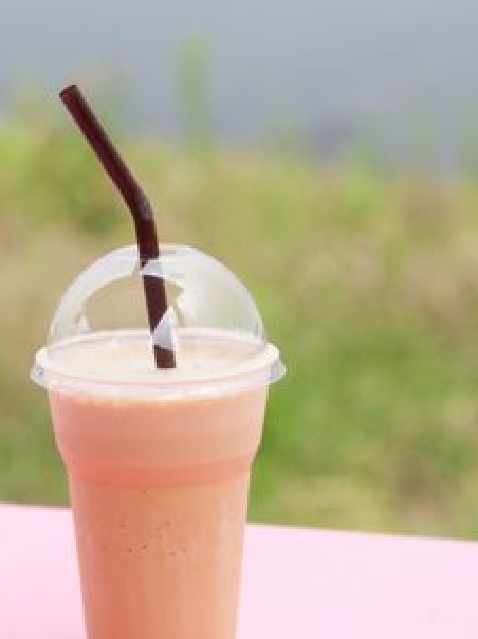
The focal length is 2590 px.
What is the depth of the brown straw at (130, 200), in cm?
101.0
